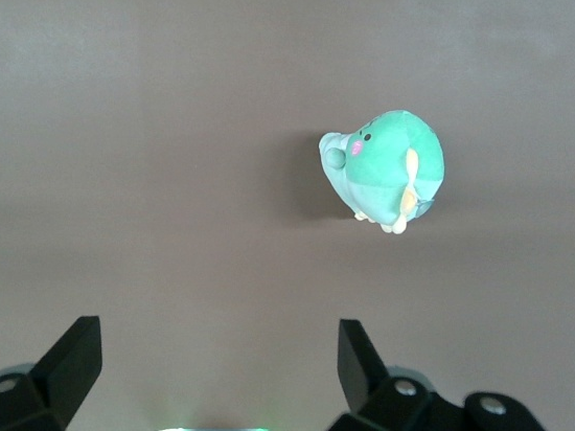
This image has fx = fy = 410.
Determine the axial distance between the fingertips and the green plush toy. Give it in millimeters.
258 mm.
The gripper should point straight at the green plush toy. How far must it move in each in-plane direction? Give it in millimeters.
Right 153 mm / up 42 mm.
